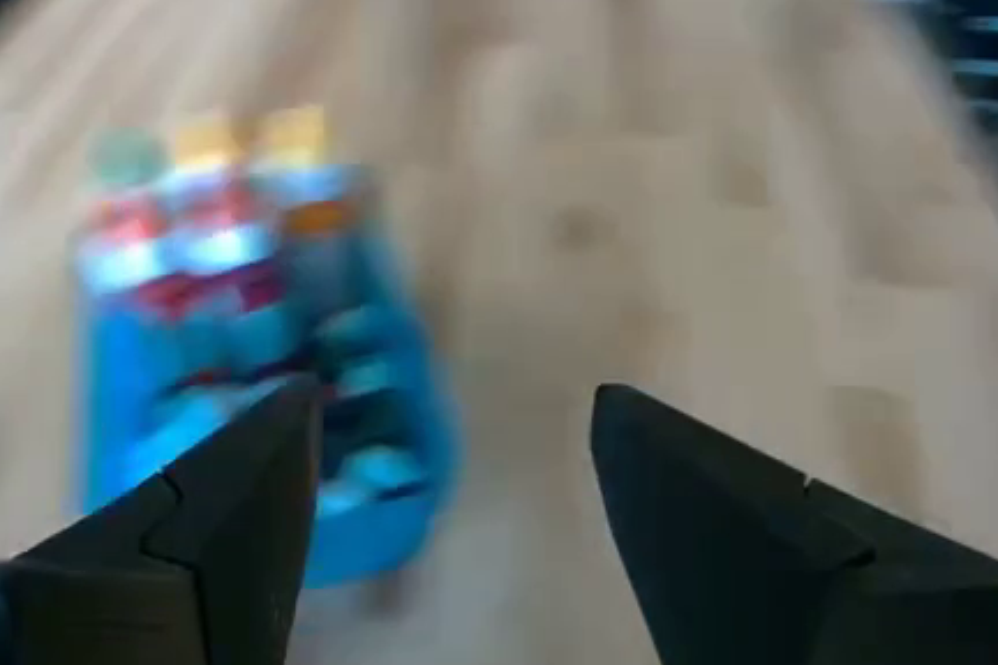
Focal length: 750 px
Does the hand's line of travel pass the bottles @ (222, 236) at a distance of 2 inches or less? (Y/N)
N.
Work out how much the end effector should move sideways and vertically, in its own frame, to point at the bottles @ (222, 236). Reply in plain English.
The in-plane displacement from the gripper axis to the bottles @ (222, 236) amounts to 0.09 metres to the left and 0.03 metres down.
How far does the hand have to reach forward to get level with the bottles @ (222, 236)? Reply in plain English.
In the gripper's forward direction, the gap from the tips to the bottles @ (222, 236) measures 0.20 metres.
